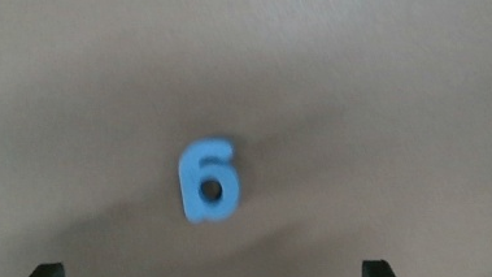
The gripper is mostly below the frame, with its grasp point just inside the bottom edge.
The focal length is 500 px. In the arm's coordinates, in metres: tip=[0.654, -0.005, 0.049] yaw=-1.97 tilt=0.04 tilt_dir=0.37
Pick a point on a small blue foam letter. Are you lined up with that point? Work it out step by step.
Small blue foam letter: pixel (207, 160)
Where the gripper would land: (224, 220)
Offset right in the image: about -0.005 m
Offset up in the image: about 0.026 m
Image right, in the arm's axes = (cos(yaw), sin(yaw)) = (cos(-1.97), sin(-1.97)) = (-0.389, -0.921)
Image up, in the arm's axes = (-sin(yaw), cos(yaw)) = (0.921, -0.389)
Move = offset right * image right + offset up * image up = -0.005 * (-0.389, -0.921) + 0.026 * (0.921, -0.389) = (0.026, -0.006) m
Goal = tip + move = (0.654, -0.005) + (0.026, -0.006) = (0.680, -0.011) m
Distance to move = sqrt(0.026^2 + (-0.006)^2) = 0.027 m
Lined up (within 0.02 m)? 0.027 >= 0.02, so no
